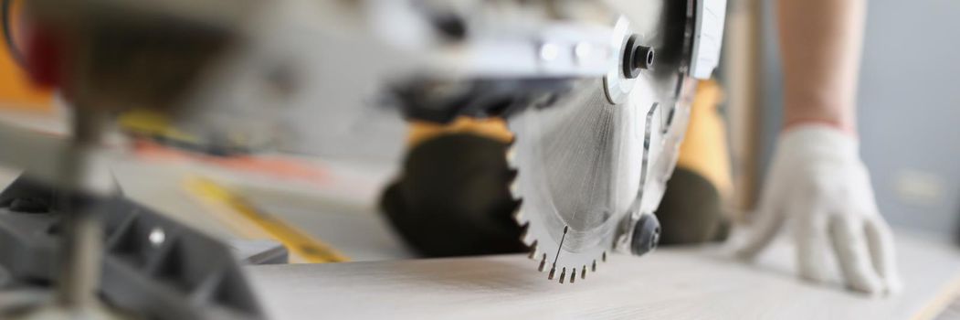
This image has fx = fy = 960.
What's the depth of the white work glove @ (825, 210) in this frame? Maybe 1.016 m.
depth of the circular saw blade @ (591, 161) Somewhere near 0.671 m.
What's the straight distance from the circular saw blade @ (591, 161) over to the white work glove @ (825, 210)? Roughly 0.451 m.
